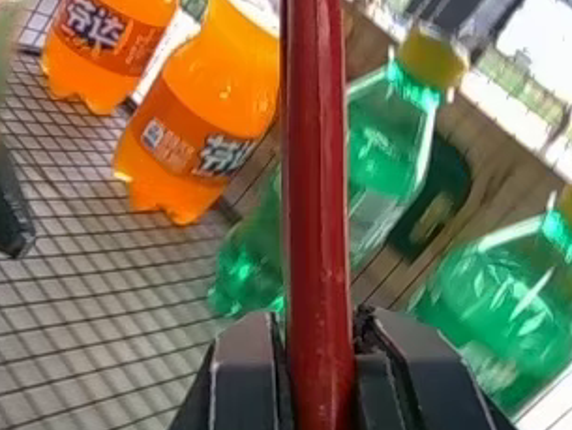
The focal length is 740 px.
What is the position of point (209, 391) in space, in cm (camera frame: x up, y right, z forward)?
(-1.8, -0.8, 7.4)

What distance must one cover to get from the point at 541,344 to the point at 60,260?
0.199 metres

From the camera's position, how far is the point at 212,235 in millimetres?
416

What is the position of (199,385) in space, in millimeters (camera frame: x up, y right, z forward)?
(-18, -9, 75)

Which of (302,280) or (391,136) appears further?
(391,136)

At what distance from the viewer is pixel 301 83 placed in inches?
3.26

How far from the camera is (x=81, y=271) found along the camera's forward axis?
1.058 ft

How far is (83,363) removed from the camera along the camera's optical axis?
0.277 m

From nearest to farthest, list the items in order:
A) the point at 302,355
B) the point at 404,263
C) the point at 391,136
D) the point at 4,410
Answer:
the point at 302,355
the point at 4,410
the point at 391,136
the point at 404,263

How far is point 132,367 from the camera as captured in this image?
29.2 centimetres

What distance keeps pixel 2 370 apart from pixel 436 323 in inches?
6.23

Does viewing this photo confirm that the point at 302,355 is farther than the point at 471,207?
No

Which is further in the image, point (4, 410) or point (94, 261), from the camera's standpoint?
point (94, 261)

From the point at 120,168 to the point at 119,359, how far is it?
0.126 meters

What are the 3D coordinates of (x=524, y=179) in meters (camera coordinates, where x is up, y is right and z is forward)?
(0.018, 0.123, 0.394)

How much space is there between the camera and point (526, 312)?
0.887 ft

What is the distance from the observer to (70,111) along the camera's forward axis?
1.408 ft

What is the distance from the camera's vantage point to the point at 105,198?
382mm

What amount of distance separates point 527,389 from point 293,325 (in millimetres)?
229

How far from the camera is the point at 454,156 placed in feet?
1.332

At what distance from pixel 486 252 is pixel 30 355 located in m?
0.174

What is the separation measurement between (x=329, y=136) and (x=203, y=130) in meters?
0.284

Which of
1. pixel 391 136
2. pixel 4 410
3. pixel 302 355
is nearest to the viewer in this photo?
pixel 302 355
